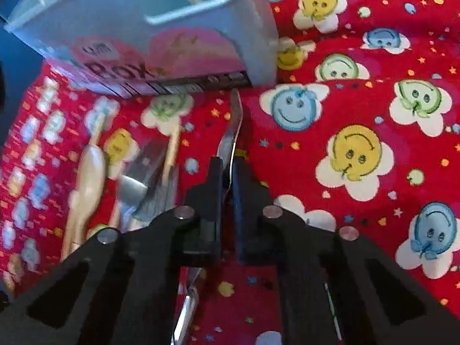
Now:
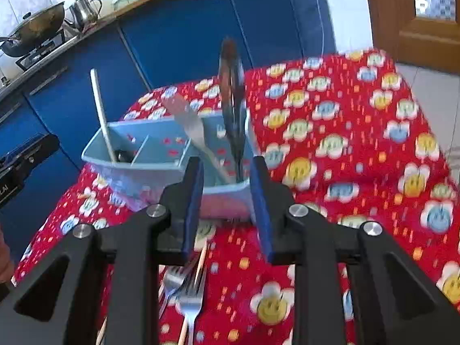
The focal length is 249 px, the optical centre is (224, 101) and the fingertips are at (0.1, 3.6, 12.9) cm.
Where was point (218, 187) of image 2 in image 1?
[179, 11]
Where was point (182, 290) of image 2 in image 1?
[145, 206]
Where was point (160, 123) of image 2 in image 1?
out of view
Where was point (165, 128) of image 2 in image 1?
out of view
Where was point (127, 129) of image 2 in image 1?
out of view
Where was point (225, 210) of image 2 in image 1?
[201, 62]
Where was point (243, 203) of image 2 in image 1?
[228, 43]
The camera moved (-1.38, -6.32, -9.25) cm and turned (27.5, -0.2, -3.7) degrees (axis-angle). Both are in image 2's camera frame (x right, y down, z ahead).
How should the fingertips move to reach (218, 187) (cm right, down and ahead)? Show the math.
Match in image 1: (179, 11)
Lens distortion: too large to triangulate
Depth ≈ 20.6 cm
Right of the camera ≈ -0.5 cm
Down from the camera ≈ 7.5 cm
Offset = (right, down, depth) − fingertips = (-0.5, 7.5, 20.6) − (0.1, 3.6, 12.9) = (-0.6, 3.9, 7.7) cm
Between the fingers? no
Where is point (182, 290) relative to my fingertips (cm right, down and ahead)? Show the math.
Match in image 1: (145, 206)
Lens distortion: too large to triangulate
Depth ≈ 18.2 cm
Right of the camera ≈ -4.0 cm
Down from the camera ≈ 17.8 cm
Offset = (right, down, depth) − fingertips = (-4.0, 17.8, 18.2) − (0.1, 3.6, 12.9) = (-4.1, 14.2, 5.3) cm
Between the fingers? no
